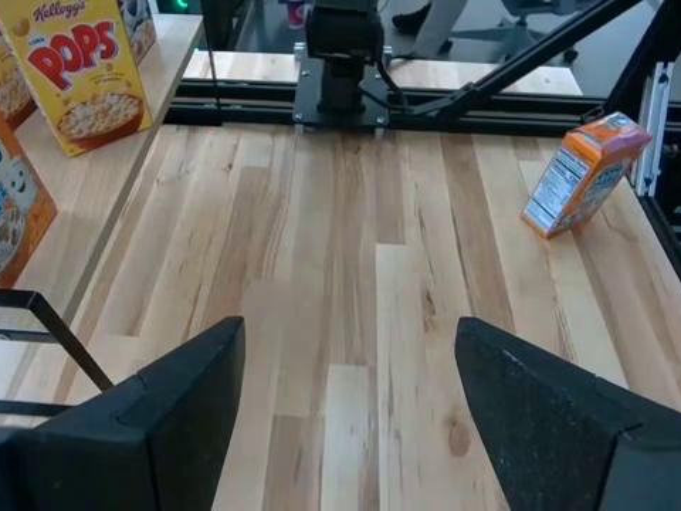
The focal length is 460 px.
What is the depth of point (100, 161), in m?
0.358
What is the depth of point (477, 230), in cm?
51.6
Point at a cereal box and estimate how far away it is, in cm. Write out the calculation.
Pixel: (64, 33)
Edges: (29, 82), (126, 37)
Apparent size = √((126 - 29)² + (82 - 37)²) = 107 px
Physical size ≈ 7.3 cm
Distance = focal length · physical size / apparent size = 460 · 7.3 / 107 = 31.4 cm
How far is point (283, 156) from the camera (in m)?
0.592
